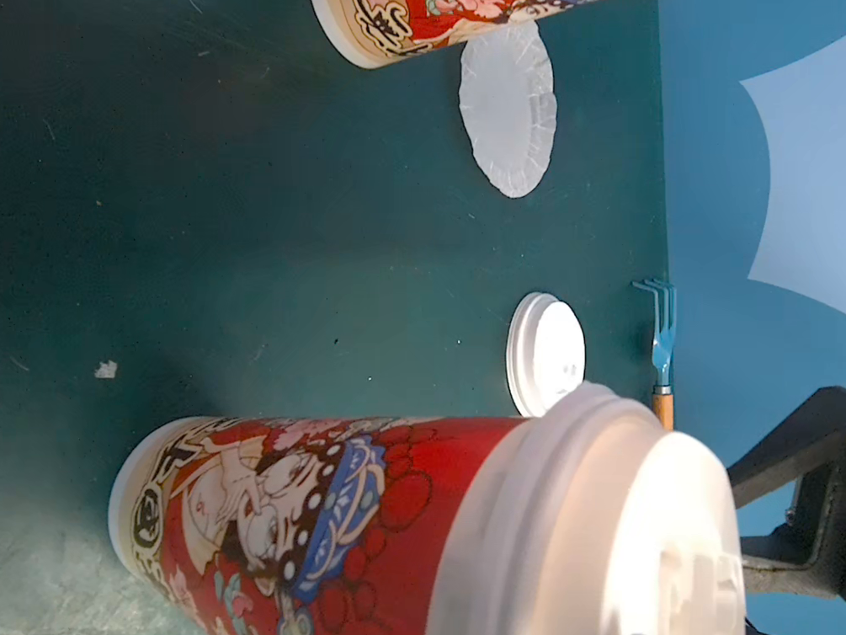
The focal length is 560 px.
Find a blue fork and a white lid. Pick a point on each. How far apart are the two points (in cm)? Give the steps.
Blue fork: at (665, 310), depth ≈ 60.6 cm
White lid: at (547, 334), depth ≈ 40.5 cm
Difference across the image ≈ 16.2 cm
Depth difference = 60.6 - 40.5 = 20.1 cm
Total distance = √(difference across the image² + depth difference²) = √(16.2² + 20.1²) = 25.8 cm
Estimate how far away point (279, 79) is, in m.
0.24
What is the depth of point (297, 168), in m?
0.25
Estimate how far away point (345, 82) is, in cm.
27.5
